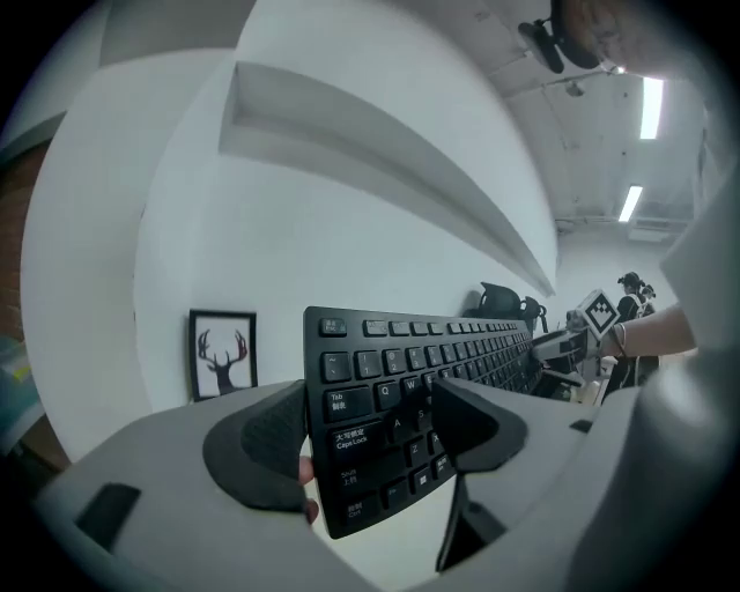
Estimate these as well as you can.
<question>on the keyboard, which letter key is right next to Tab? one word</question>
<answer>Q</answer>
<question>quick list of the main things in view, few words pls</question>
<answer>keyboard, gripper jaws, framed picture, ceiling lights, people</answer>
<question>Please report how much more distance separates the camera from the spot at column 453, row 192 than from the spot at column 389, row 374. Give it in cm.</question>
<answer>52.5cm</answer>
<question>I need to know which of the spot at column 510, row 311 and the keyboard at column 405, row 359 is farther from the camera.</question>
<answer>the spot at column 510, row 311</answer>
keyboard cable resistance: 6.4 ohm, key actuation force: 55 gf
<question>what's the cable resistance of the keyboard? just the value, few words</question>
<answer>6.4 ohm</answer>
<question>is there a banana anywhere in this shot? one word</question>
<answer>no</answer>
